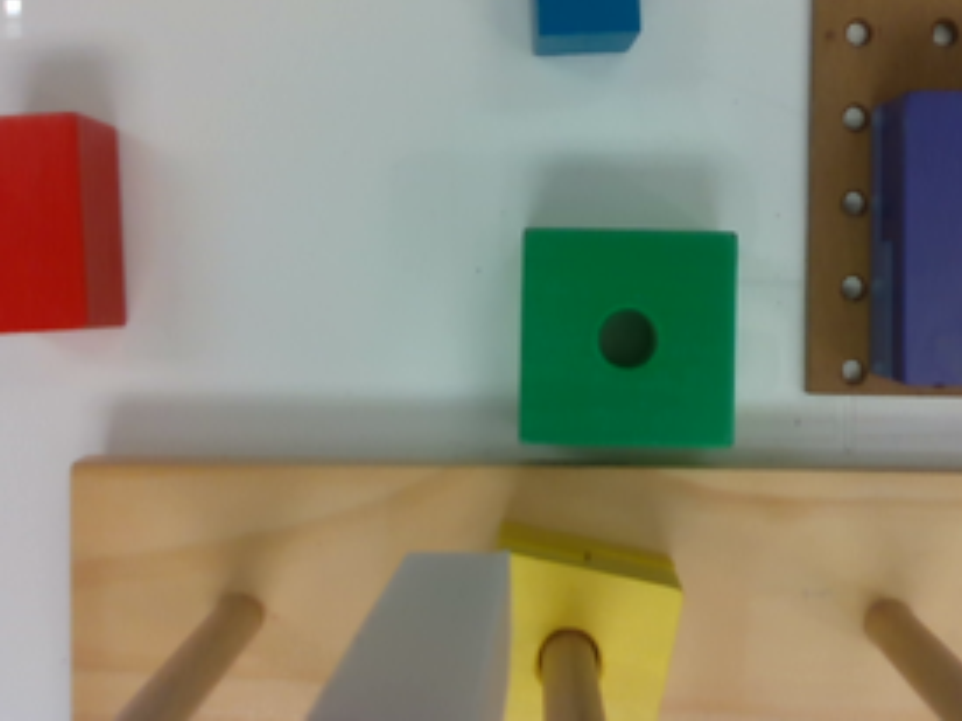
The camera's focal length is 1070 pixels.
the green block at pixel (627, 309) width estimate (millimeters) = 58
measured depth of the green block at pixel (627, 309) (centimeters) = 29.9
